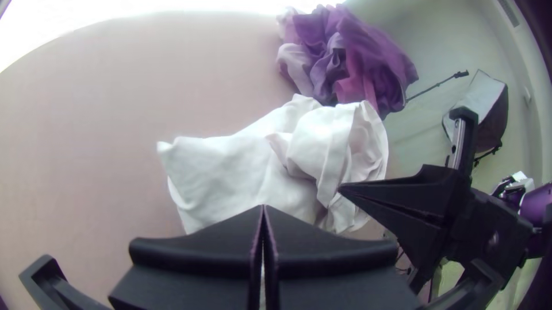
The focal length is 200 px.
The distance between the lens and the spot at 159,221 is 18 cm.
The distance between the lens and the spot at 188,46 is 27 cm.
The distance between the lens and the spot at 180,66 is 25 cm.
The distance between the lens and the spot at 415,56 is 111 cm.
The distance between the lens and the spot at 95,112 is 17 cm.
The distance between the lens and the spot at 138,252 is 4 cm.
